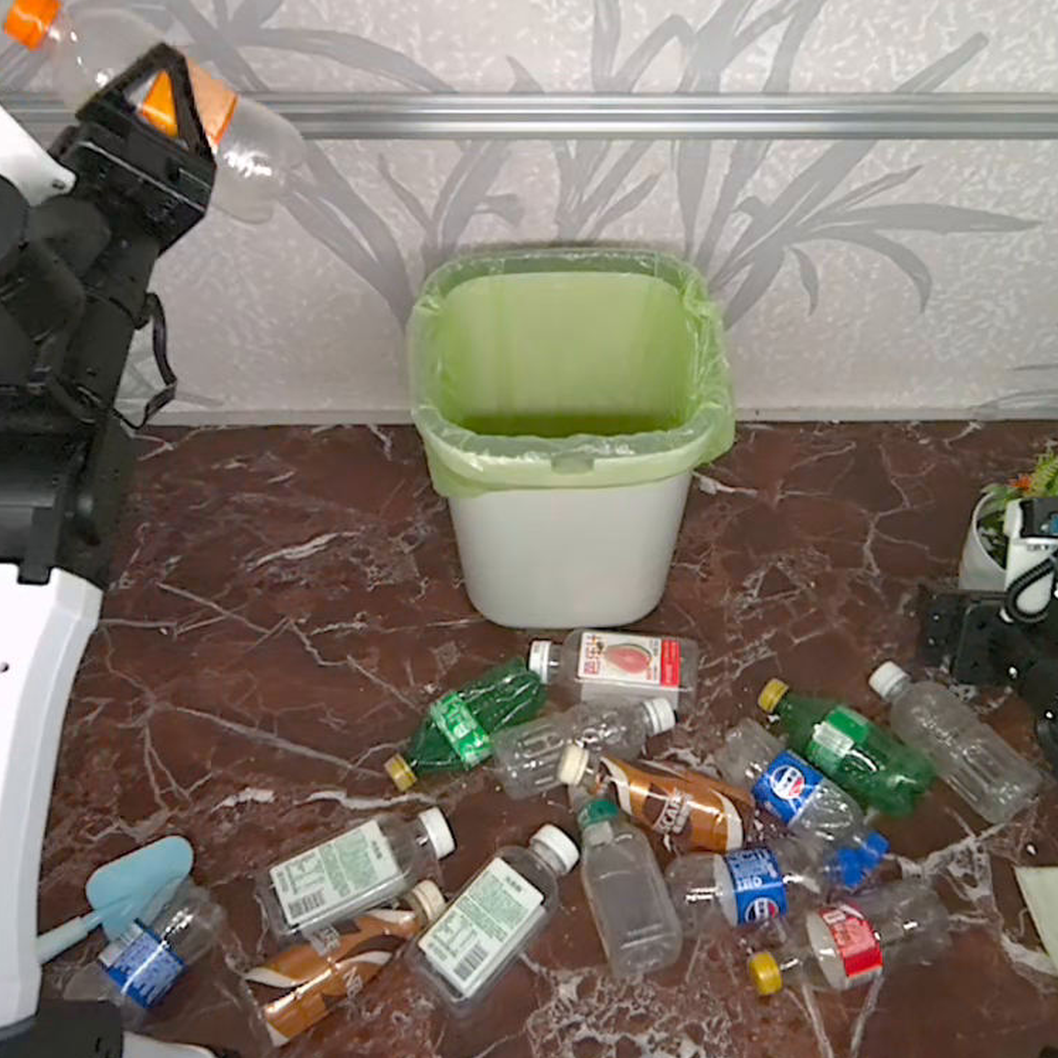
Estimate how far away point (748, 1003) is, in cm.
82.6
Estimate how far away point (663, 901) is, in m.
0.83
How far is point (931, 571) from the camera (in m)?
1.10
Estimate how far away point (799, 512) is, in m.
1.16
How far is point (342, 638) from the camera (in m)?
1.06
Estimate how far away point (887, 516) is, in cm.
116.4
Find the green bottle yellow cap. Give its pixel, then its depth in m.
(836, 738), 0.917 m
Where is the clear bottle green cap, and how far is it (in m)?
(625, 876), 0.896 m
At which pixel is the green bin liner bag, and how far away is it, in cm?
(534, 368), 105.2 cm
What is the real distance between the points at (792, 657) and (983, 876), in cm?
25.6
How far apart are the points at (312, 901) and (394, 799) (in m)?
0.12
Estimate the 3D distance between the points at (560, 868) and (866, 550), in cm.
48.8
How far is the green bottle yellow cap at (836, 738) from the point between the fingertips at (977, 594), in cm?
17.5
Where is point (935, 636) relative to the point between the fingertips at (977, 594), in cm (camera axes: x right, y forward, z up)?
-6.2, -7.4, -2.6
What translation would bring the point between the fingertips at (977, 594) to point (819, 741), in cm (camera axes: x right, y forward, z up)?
-11.8, 5.3, -13.4
